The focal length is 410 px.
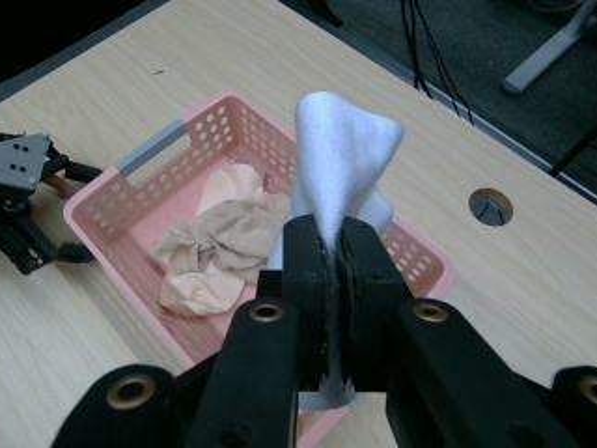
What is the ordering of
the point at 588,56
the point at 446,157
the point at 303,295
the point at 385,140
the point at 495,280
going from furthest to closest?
the point at 588,56 → the point at 446,157 → the point at 495,280 → the point at 385,140 → the point at 303,295

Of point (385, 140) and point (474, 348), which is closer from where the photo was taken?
point (474, 348)

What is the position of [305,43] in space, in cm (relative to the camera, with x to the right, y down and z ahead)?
(0.9, -25.5, 57.4)

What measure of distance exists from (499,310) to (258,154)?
30.8 centimetres

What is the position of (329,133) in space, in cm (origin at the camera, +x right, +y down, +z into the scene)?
(0.9, -2.7, 12.3)

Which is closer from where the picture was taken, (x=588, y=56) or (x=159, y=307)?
(x=159, y=307)

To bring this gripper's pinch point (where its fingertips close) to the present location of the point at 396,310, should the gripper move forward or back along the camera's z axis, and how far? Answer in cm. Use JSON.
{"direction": "back", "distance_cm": 3.9}

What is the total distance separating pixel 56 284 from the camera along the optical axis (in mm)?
414

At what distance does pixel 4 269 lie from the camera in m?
0.421

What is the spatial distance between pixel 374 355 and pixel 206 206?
0.395 m

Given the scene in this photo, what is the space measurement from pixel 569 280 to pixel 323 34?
1.452ft

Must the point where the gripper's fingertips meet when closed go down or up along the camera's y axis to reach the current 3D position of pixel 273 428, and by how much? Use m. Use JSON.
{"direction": "down", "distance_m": 0.018}

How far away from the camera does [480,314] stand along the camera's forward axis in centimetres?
40.9

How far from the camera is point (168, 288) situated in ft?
1.327

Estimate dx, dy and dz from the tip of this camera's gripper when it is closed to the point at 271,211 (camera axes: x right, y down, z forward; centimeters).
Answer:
(-3.5, -1.9, 31.4)

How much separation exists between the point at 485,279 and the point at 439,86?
1.127 meters

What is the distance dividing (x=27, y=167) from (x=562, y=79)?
5.274ft

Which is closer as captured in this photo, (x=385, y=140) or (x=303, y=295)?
(x=303, y=295)

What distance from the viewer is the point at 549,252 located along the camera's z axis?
0.440m

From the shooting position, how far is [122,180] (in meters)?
0.389

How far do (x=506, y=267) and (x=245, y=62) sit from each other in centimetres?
41.7

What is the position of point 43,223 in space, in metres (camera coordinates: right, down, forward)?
(-0.288, -0.001, 0.449)

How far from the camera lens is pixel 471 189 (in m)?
0.473

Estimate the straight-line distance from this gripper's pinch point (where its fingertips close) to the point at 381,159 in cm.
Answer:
5.3

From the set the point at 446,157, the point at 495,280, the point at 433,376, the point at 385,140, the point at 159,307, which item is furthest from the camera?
the point at 446,157

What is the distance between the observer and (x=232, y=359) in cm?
6.0

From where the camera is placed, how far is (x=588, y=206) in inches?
18.32
